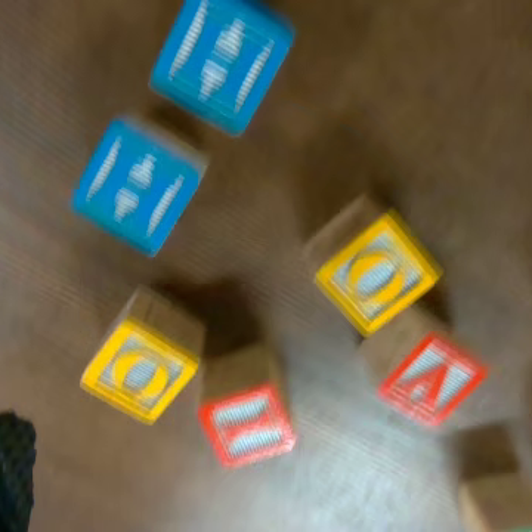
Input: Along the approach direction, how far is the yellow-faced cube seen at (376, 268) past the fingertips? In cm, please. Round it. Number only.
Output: 7
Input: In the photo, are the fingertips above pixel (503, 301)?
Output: no
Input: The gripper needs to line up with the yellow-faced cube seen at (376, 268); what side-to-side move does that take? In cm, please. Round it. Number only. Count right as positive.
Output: +4
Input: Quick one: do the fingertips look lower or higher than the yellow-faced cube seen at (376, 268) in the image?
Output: lower
